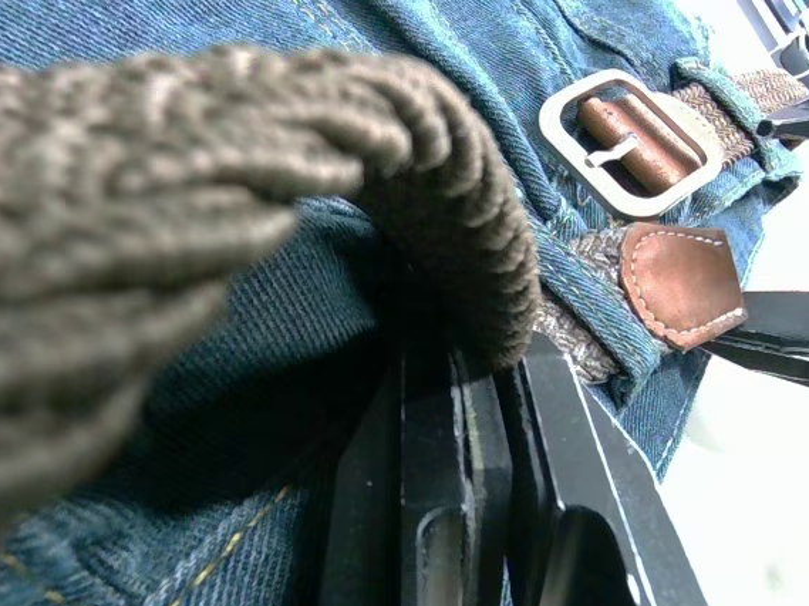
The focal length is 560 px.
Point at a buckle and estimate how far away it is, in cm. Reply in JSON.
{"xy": [626, 205], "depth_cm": 13.5}
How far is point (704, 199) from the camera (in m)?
0.168
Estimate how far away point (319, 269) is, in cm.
8.4
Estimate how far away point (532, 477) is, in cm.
5.9
